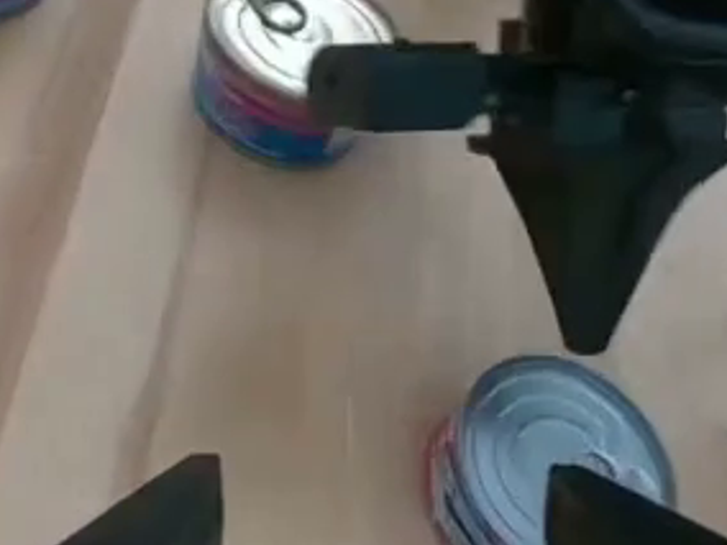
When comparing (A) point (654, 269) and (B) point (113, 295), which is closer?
(B) point (113, 295)

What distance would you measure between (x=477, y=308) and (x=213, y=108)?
137mm

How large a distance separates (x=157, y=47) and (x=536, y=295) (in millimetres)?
201

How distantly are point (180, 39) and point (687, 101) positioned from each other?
0.752ft

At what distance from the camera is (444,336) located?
1.107 feet

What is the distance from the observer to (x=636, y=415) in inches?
12.12

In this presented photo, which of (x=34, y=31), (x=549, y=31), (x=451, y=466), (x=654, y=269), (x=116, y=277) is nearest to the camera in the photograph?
(x=549, y=31)

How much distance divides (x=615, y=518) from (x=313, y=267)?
252 mm

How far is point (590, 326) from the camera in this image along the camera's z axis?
0.903ft

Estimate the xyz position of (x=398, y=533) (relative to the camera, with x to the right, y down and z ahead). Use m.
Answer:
(0.012, 0.090, 0.279)

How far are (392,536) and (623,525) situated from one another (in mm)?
204

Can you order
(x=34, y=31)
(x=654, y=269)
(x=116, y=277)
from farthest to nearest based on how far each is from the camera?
(x=654, y=269) > (x=34, y=31) > (x=116, y=277)

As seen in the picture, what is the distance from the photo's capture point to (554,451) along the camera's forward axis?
11.26 inches

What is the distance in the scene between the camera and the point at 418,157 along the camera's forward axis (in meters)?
0.39

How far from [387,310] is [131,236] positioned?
0.342 ft

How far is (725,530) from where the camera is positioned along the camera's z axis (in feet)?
1.09

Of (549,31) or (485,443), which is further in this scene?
(485,443)

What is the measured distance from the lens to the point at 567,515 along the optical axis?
0.10 meters

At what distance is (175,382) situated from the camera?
282 mm

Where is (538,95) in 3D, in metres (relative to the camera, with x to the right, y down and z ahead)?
(0.048, -0.048, 0.237)

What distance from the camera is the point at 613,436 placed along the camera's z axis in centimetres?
29.9

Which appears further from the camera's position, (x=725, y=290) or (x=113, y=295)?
(x=725, y=290)

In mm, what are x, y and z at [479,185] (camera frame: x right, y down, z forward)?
(54, -40, 397)
